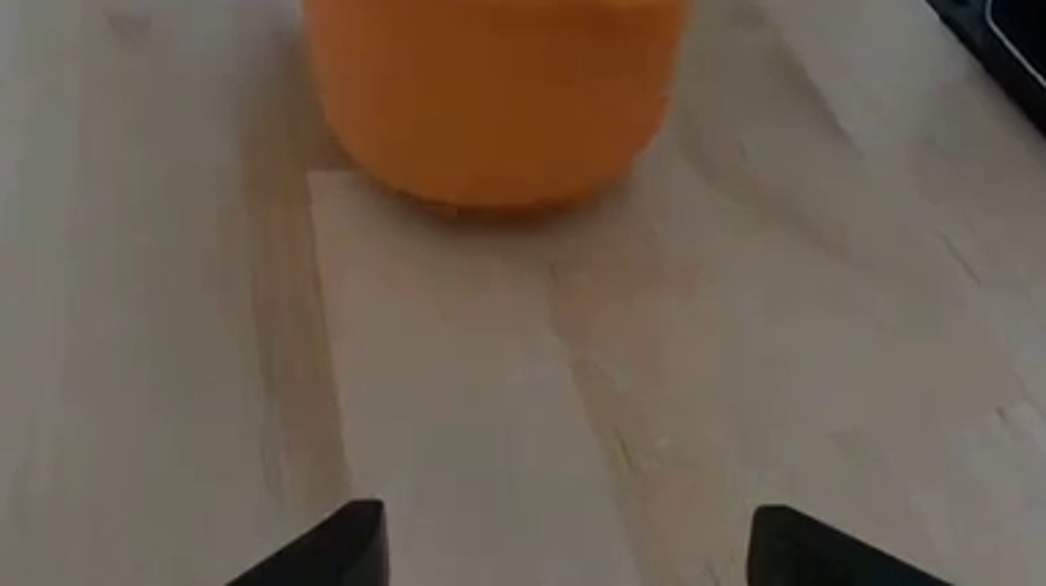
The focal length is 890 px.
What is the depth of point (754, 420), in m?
0.17
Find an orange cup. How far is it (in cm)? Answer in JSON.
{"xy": [491, 78], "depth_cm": 15.7}
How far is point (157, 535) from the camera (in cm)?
14.5
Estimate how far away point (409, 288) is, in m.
0.18
